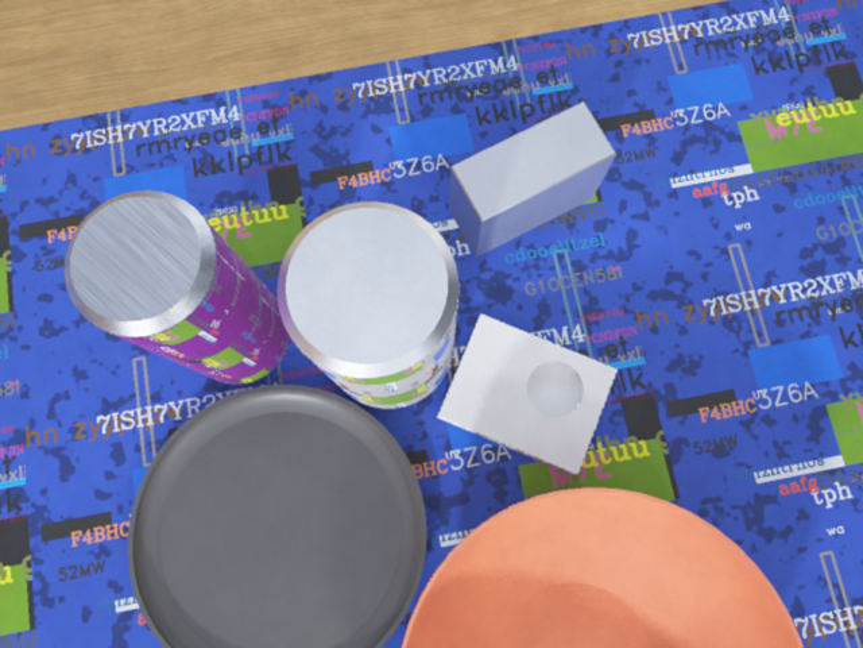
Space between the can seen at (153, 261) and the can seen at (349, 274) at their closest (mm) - 19 millimetres
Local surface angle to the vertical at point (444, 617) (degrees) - 44 degrees
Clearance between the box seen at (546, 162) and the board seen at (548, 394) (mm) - 33 millimetres
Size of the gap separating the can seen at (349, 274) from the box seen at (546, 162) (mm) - 33 millimetres
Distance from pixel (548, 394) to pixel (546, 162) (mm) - 116 millimetres
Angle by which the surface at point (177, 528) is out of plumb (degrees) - 90 degrees
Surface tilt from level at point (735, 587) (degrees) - 64 degrees
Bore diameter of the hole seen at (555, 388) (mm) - 28 millimetres
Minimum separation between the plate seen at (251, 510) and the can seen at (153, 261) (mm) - 4 millimetres
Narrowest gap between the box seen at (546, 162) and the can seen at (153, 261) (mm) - 103 millimetres
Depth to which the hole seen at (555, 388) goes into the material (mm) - 8 millimetres
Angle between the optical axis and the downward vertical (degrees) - 12 degrees
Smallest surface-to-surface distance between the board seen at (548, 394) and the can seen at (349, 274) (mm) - 5 millimetres
